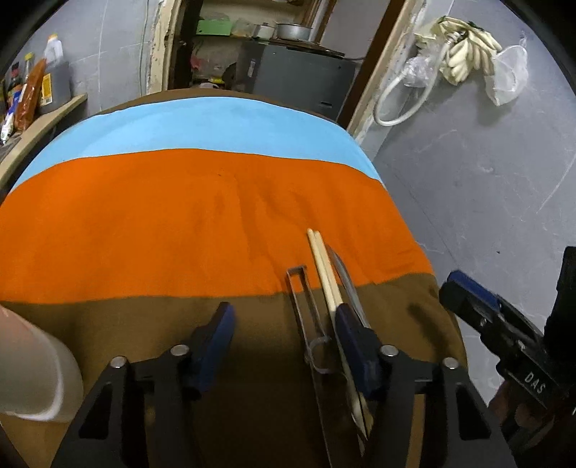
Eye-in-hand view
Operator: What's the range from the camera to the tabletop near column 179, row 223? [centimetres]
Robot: ~14.3 cm.
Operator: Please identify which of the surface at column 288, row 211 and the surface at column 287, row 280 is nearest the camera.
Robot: The surface at column 287, row 280.
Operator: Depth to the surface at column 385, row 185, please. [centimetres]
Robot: ~78.7 cm.
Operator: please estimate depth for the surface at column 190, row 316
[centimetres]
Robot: ~11.1 cm.
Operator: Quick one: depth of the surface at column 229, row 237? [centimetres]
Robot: ~15.0 cm.
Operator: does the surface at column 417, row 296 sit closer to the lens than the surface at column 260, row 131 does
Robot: Yes.
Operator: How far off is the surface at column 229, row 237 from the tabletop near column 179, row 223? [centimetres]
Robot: ~3.8 cm.
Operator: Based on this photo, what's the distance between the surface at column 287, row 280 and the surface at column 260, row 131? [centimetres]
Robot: ~19.8 cm.
